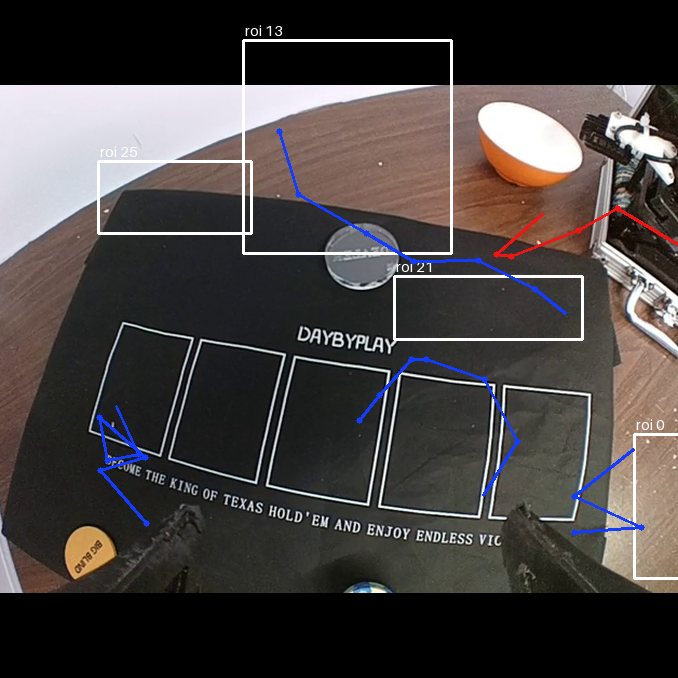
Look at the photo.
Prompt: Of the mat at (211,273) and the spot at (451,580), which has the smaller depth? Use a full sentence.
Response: Looking at the mat at (211,273) and the spot at (451,580), what sits nearer the lens is the spot at (451,580).

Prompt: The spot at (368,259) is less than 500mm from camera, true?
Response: Yes

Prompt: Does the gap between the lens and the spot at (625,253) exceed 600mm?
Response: No

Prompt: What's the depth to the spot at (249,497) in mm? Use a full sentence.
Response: Looking through the camera, the spot at (249,497) is about 225mm away.

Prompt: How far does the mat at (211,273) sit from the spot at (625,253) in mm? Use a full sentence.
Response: Taking depth into account, the spot at (625,253) and the mat at (211,273) are 383mm apart.

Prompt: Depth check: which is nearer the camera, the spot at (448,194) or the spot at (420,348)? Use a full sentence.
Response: Weighing the spot at (448,194) against the spot at (420,348) for camera distance, the nearer is the spot at (420,348).

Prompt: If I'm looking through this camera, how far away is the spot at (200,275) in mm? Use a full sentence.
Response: Relative to the camera, the spot at (200,275) sits at a depth of 292mm.

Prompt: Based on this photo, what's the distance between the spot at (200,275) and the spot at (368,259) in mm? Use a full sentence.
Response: The estimated distance from the spot at (368,259) to the spot at (200,275) is 142mm.

